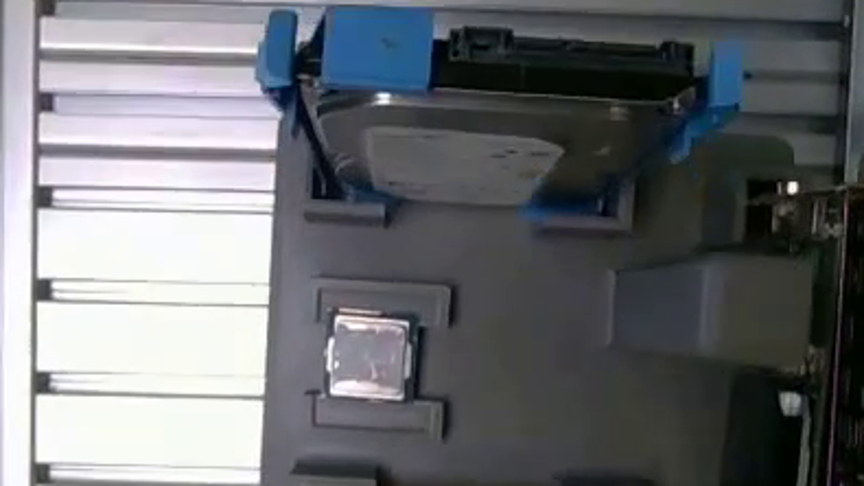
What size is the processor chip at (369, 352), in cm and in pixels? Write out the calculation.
Real size ≈ 3.5 cm
Opposite edges: (366, 400), (373, 313)
Size in pixels = √((373 − 366)² + (400 − 313)²) = 87 px
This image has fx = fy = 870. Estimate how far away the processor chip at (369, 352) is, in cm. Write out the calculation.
Depth = focal length × real size / size in pixels = 870 × 3.5 / 87 = 35.0 cm
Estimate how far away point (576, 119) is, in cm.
21.9
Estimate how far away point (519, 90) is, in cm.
21.1
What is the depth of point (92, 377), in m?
0.370
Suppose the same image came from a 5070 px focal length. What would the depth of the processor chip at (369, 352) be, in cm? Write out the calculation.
Depth = focal length × real size / size in pixels = 5070 × 3.5 / 87 = 204.0 cm
